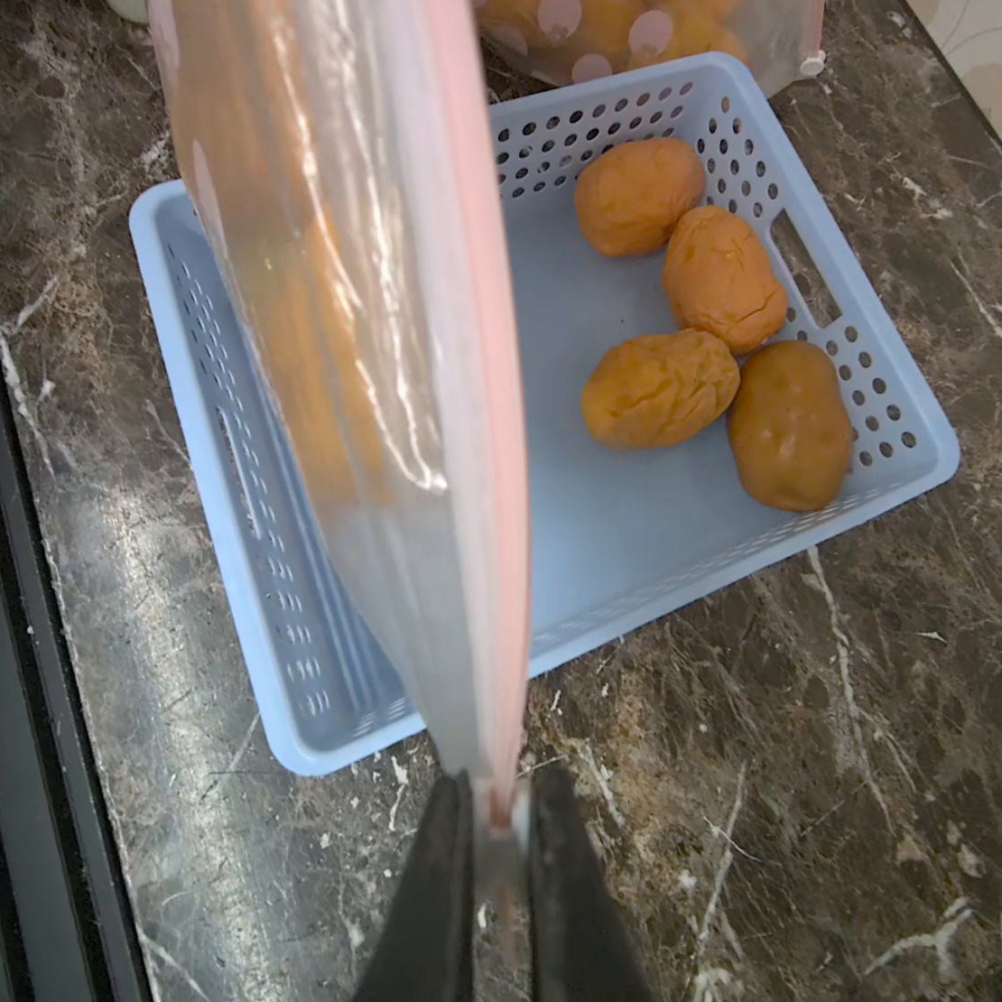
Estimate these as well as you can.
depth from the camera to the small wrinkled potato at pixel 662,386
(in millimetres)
320 mm
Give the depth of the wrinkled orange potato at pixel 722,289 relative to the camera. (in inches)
13.4 in
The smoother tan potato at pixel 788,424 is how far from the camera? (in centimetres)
32.2 cm
